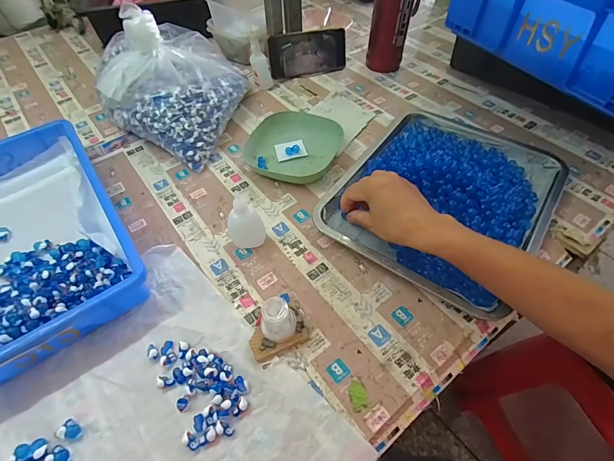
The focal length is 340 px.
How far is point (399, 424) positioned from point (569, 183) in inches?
16.98

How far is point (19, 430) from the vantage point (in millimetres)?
327

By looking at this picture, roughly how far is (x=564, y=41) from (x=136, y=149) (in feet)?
2.187

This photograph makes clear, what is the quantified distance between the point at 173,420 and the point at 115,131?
51.0cm

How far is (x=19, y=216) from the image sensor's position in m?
0.496

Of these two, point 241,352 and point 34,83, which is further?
point 34,83

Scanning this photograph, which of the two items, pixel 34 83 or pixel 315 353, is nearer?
pixel 315 353

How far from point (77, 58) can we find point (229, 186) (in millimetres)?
584

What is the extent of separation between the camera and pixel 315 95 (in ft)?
2.140

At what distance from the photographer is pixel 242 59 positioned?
727 millimetres

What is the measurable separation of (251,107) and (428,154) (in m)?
0.347

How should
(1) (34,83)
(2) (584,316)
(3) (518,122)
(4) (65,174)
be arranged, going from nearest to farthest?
1. (2) (584,316)
2. (4) (65,174)
3. (3) (518,122)
4. (1) (34,83)

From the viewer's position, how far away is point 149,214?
49.6cm

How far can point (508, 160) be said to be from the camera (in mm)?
520

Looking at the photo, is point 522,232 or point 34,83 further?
point 34,83

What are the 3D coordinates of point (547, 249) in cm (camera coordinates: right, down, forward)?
(30.9, 2.4, 43.6)

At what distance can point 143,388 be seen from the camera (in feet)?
1.143

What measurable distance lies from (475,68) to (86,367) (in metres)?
0.825

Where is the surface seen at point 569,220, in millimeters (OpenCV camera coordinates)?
(354, -13, 457)

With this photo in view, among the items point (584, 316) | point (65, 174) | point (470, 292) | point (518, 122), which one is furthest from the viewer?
point (518, 122)

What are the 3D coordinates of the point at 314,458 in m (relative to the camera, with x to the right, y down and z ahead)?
(0.006, 0.207, 0.308)

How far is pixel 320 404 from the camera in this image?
334mm

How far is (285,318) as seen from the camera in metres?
0.348
